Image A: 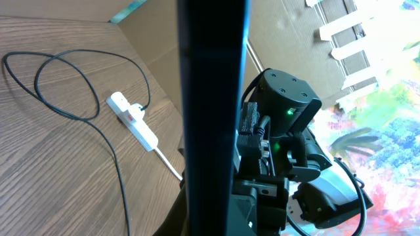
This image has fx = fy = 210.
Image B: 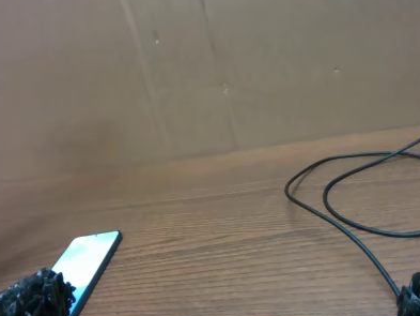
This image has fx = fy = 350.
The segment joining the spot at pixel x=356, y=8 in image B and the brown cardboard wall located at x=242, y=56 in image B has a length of 188 millimetres.
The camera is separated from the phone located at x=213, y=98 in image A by 45 millimetres.
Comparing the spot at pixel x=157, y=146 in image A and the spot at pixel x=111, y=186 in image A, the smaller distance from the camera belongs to the spot at pixel x=111, y=186 in image A.
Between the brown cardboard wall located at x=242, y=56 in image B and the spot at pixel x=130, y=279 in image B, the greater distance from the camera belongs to the brown cardboard wall located at x=242, y=56 in image B.
